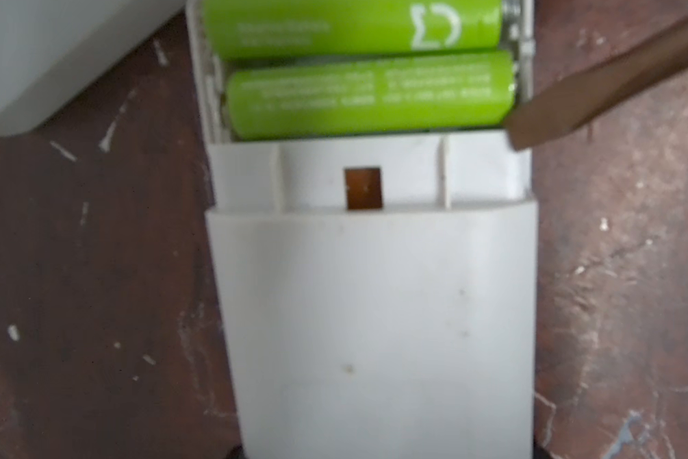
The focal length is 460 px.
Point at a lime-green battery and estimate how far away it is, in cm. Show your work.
Location: (425, 92)
Edge pixels: (225, 106), (515, 87)
Size in pixels = √((515 - 225)² + (106 - 87)²) = 291 px
Real size ≈ 4.2 cm
Depth = focal length × real size / size in pixels = 460 × 4.2 / 291 = 6.6 cm
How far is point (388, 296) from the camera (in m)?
0.07
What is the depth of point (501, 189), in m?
0.07
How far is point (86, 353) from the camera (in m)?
0.10
